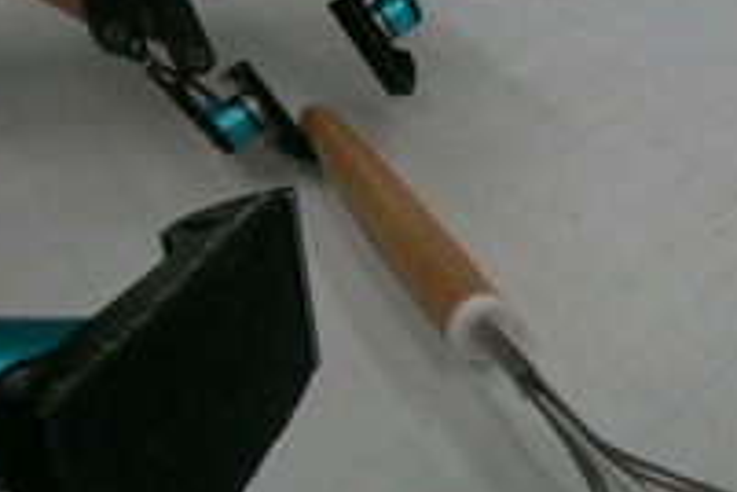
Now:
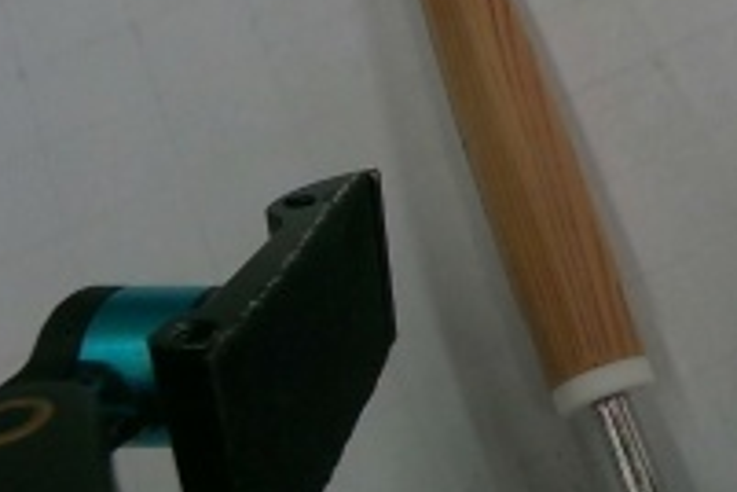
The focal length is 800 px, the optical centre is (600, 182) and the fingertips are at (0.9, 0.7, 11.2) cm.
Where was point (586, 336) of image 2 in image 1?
[459, 286]
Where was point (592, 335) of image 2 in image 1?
[461, 285]
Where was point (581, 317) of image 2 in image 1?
[454, 276]
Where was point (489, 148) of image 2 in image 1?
[388, 225]
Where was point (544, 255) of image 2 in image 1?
[434, 254]
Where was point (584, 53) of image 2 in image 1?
[462, 190]
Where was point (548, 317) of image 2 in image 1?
[434, 286]
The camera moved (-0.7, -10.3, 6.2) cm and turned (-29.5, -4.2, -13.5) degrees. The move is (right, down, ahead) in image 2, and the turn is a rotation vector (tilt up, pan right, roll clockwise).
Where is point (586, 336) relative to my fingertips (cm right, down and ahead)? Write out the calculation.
In image 1: (459, 286)
Lens distortion: small
With the camera's turn undone = (459, 286) rotated by (29.5, 4.2, 13.5) degrees = (541, -170)
Disparity in y = -170 − 336 = -506 px
Pixels from centre = -170 − 182 = -352 px
Depth = (focal length × move down − pixels from centre × move ahead) ÷ disparity = (800 × (-10.3) − (-352) × 6.2) ÷ (-506) = (-8240 − (-2182.4)) ÷ (-506) = -6057.6 ÷ (-506) = 12.0 cm
Right of the camera = (x − centre x) × depth ÷ focal length = (586 − 600) × 12.0 ÷ 800 = -0.2 cm
Down from the camera = (y − centre y) × depth ÷ focal length = (336 − 182) × 12.0 ÷ 800 = 2.3 cm
Offset = (right, down, depth) − fingertips = (-0.2, 2.3, 12.0) − (0.9, 0.7, 11.2) = (-1.1, 1.6, 0.8) cm
If I closed now, would that point be between the fingertips? no
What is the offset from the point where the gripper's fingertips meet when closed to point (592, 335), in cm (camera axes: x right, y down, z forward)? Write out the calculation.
In image 1: (461, 285)
Lens distortion: small
With the camera's turn undone = (461, 285) rotated by (29.5, 4.2, 13.5) degrees = (543, -171)
Disparity in y = -171 − 335 = -506 px
Pixels from centre = -171 − 182 = -353 px
Depth = (focal length × move down − pixels from centre × move ahead) ÷ disparity = (800 × (-10.3) − (-353) × 6.2) ÷ (-506) = (-8240 − (-2188.6)) ÷ (-506) = -6051.4 ÷ (-506) = 12.0 cm
Right of the camera = (x − centre x) × depth ÷ focal length = (592 − 600) × 12.0 ÷ 800 = -0.1 cm
Down from the camera = (y − centre y) × depth ÷ focal length = (335 − 182) × 12.0 ÷ 800 = 2.3 cm
Offset = (right, down, depth) − fingertips = (-0.1, 2.3, 12.0) − (0.9, 0.7, 11.2) = (-1.0, 1.6, 0.8) cm
If I closed now, would that point be between the fingertips? no
